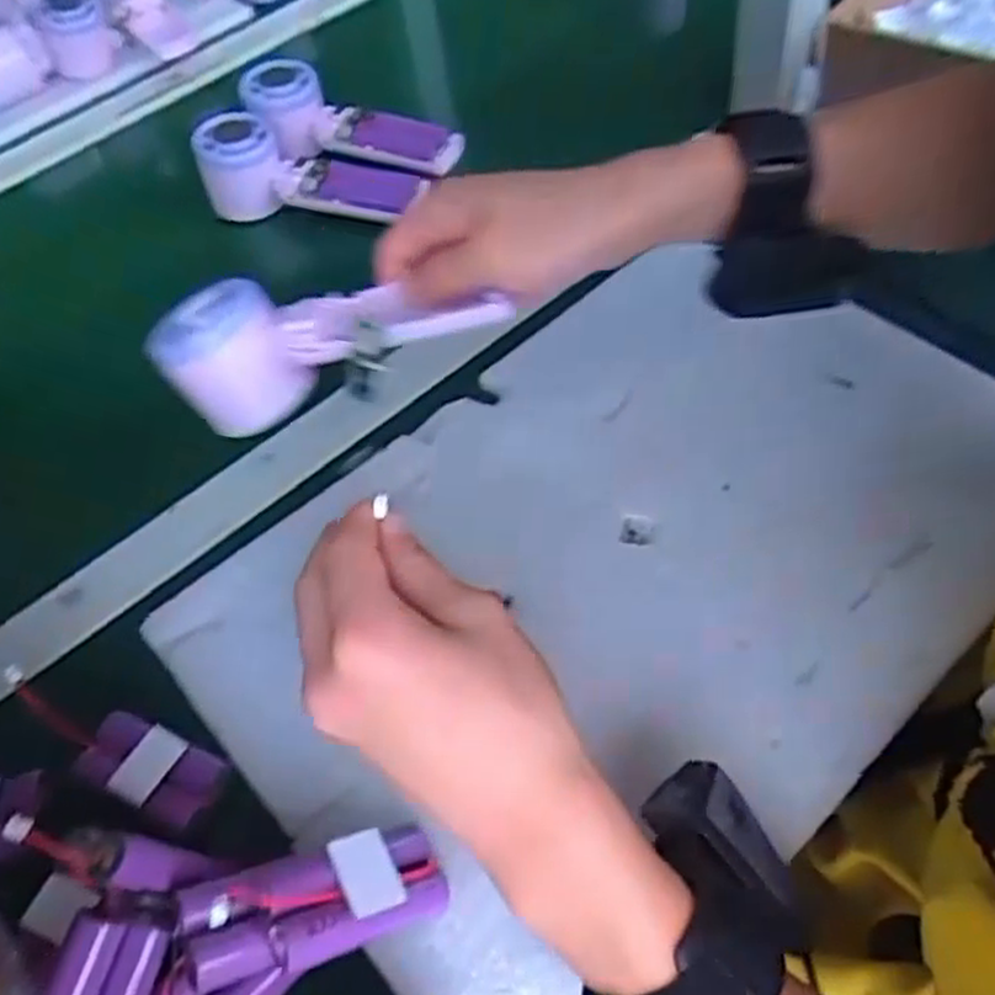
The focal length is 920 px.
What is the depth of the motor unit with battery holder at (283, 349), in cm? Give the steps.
Endpoints: (209, 427), (498, 295)
Actual size: about 14.5 cm
Size in pixels = sqrt((498 - 209)^2 + (427 - 295)^2) = 318 px
Depth = focal length * actual size / size in pixels = 920 * 14.5 / 318 = 41.9 cm
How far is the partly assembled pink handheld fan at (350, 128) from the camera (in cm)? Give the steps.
Endpoints: (239, 79), (444, 175)
Actual size: about 16.9 cm
Size in pixels = sqrt((444 - 239)^2 + (175 - 79)^2) = 226 px
Depth = focal length * actual size / size in pixels = 920 * 16.9 / 226 = 68.8 cm
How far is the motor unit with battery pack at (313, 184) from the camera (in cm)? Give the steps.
Endpoints: (192, 133), (404, 212)
Actual size: about 16.3 cm
Size in pixels = sqrt((404 - 192)^2 + (212 - 133)^2) = 226 px
Depth = focal length * actual size / size in pixels = 920 * 16.3 / 226 = 66.4 cm
